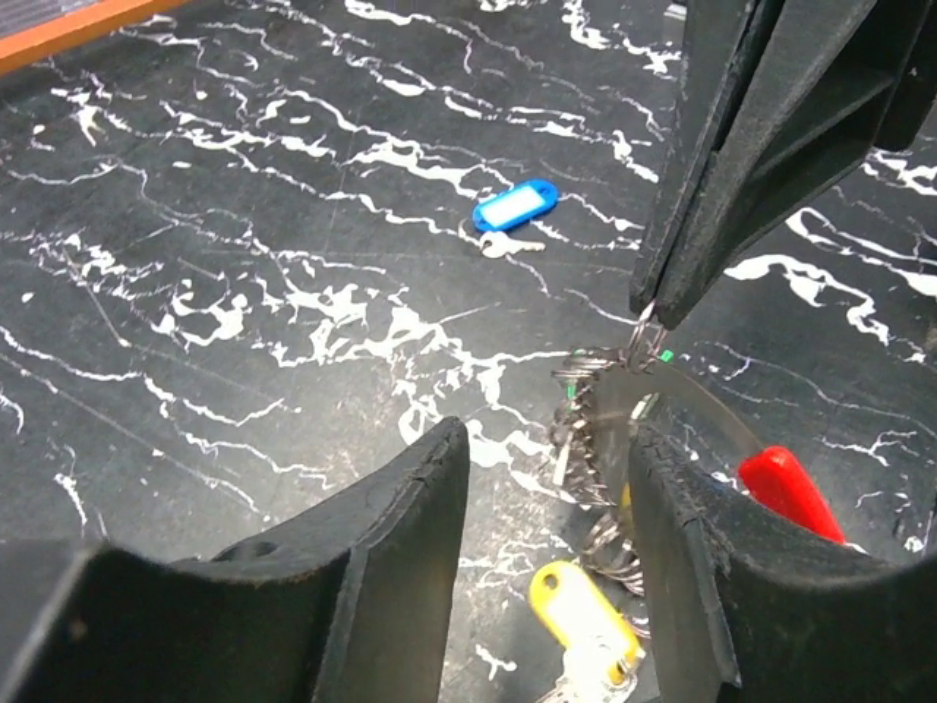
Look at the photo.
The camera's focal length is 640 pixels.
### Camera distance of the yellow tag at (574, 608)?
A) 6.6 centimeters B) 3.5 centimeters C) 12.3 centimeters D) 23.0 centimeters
D

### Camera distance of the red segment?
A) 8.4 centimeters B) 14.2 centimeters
B

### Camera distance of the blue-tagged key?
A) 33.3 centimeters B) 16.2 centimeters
A

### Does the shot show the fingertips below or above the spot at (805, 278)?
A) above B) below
B

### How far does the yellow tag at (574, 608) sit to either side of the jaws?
0.9 centimeters to the right.

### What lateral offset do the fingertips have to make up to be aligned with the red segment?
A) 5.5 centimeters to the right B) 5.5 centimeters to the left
A

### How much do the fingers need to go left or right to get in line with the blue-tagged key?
1.1 centimeters to the left.

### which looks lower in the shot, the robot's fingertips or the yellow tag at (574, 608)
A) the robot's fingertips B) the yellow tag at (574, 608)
B

